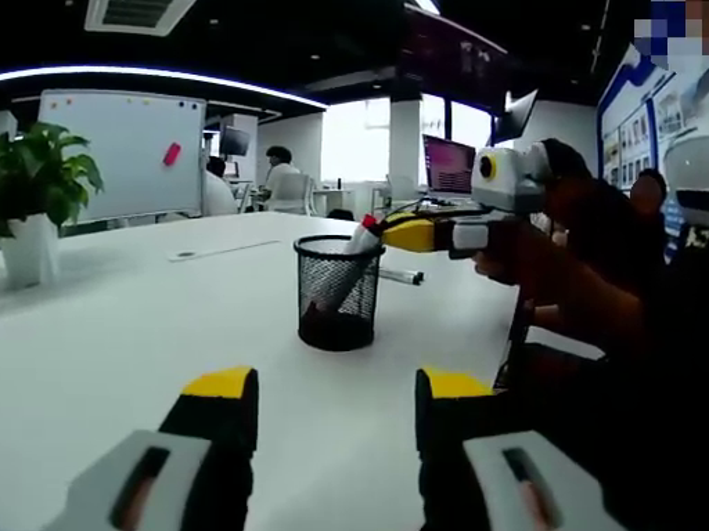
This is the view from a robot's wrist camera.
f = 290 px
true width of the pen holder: 72 mm.
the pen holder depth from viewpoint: 255 mm.
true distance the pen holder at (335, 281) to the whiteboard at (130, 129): 1346 mm.
